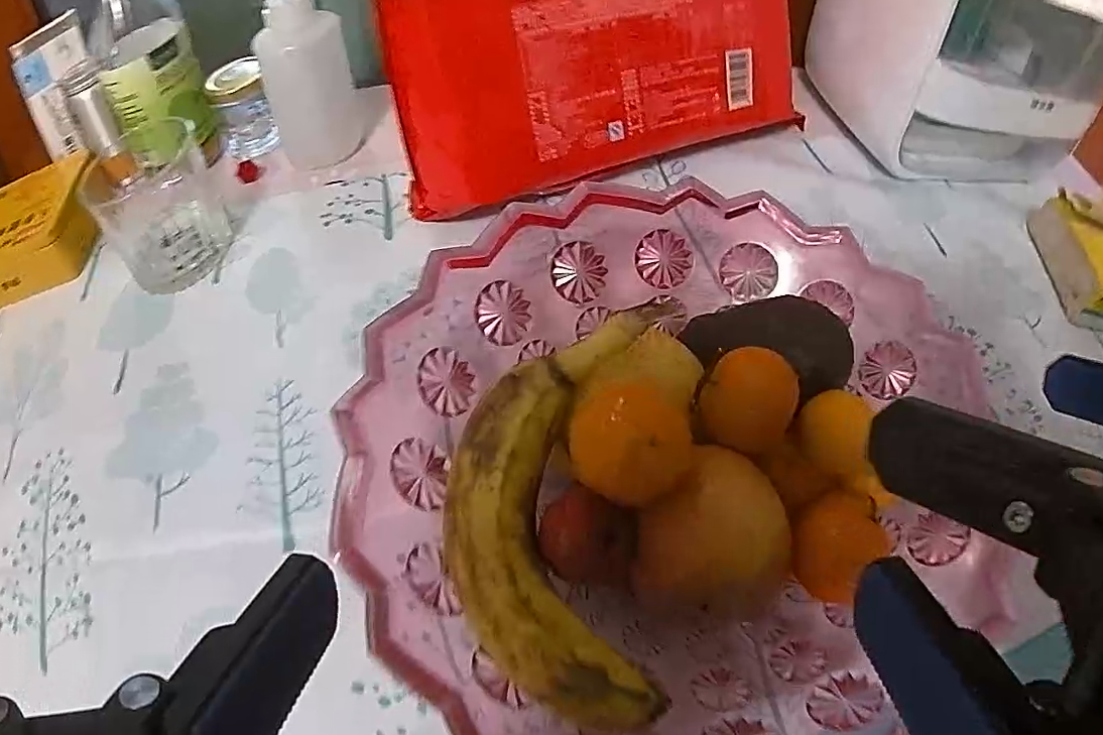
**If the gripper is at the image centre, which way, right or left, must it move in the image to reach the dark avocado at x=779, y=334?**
right

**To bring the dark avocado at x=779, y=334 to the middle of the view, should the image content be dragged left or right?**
left

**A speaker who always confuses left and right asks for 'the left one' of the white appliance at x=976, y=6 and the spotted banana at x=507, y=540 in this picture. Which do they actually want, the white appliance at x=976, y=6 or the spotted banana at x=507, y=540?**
the white appliance

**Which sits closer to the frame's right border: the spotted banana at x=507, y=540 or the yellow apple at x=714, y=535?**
the yellow apple

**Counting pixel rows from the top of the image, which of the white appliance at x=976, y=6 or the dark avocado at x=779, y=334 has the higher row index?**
the dark avocado

